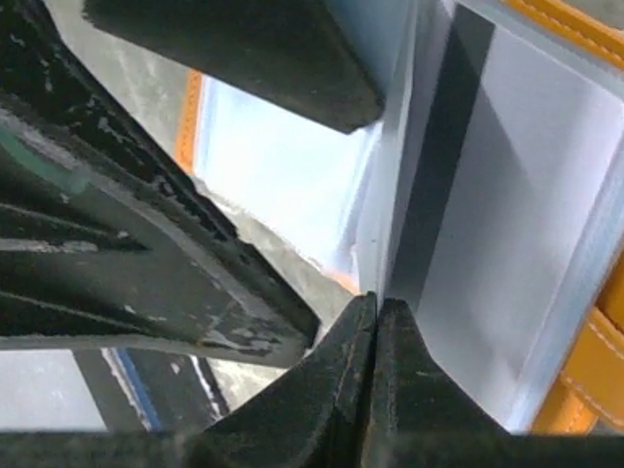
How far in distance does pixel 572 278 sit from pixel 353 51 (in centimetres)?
7.8

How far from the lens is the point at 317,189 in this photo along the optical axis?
7.89 inches

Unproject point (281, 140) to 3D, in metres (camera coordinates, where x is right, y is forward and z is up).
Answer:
(-0.008, 0.205, 0.027)

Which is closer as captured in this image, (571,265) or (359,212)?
(571,265)

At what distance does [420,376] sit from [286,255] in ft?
0.468

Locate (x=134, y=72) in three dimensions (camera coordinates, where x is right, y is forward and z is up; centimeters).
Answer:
(-6.5, 27.3, 6.1)

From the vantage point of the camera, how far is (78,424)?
42.6 centimetres

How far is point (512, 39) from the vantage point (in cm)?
13.2

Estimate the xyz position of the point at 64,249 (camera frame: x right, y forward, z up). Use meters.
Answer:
(-0.036, 0.110, -0.002)

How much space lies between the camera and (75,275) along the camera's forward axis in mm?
119

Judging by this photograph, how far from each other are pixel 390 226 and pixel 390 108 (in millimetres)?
29

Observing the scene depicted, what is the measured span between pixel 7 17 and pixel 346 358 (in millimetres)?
63

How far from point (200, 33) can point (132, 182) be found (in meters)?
0.085

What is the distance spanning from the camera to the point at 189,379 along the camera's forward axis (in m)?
0.312

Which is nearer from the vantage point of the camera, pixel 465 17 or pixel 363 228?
pixel 465 17

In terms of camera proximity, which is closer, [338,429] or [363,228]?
[338,429]

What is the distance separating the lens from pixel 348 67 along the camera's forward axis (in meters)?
0.171

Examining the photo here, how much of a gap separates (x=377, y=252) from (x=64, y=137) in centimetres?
10.4

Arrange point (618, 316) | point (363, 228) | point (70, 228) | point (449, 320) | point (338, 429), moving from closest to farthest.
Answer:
point (338, 429)
point (70, 228)
point (618, 316)
point (449, 320)
point (363, 228)

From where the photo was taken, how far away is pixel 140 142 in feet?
0.336

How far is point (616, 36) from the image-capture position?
0.400 feet

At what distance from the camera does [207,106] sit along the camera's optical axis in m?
0.219

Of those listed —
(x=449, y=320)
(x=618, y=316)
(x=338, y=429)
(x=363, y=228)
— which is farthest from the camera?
(x=363, y=228)
